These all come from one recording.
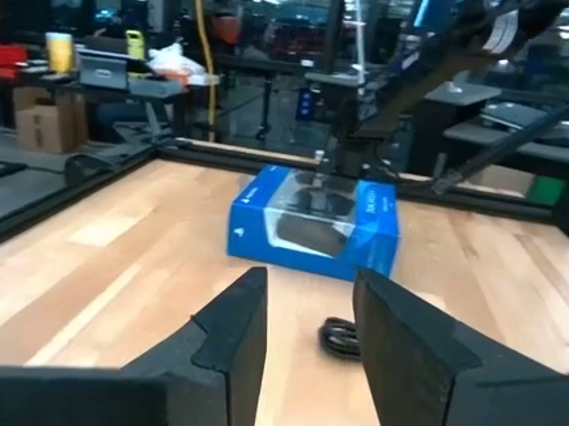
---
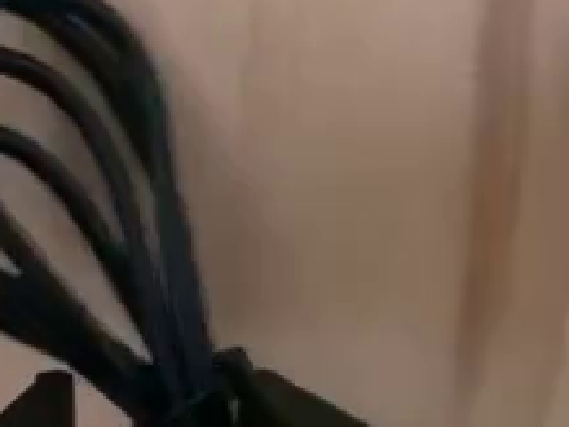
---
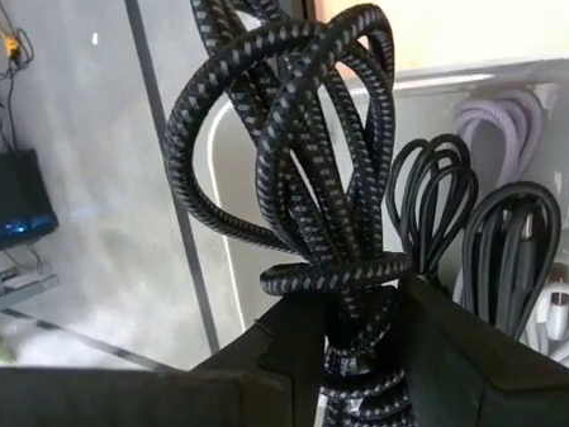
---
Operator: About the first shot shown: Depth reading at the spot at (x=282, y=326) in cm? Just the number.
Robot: 37.5
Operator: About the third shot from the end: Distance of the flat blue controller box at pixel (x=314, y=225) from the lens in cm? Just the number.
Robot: 45.8
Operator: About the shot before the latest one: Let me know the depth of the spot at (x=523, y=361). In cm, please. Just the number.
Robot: 12.8
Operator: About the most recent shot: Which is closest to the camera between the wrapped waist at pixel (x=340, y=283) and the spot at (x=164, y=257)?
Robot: wrapped waist at pixel (x=340, y=283)
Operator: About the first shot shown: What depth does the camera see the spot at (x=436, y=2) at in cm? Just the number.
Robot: 99.1
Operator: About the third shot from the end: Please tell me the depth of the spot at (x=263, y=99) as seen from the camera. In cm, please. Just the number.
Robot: 345.7
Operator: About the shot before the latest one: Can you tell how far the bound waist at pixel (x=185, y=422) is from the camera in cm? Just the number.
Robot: 10.6
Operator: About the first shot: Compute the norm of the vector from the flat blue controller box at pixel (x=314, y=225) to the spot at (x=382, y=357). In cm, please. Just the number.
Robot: 37.5
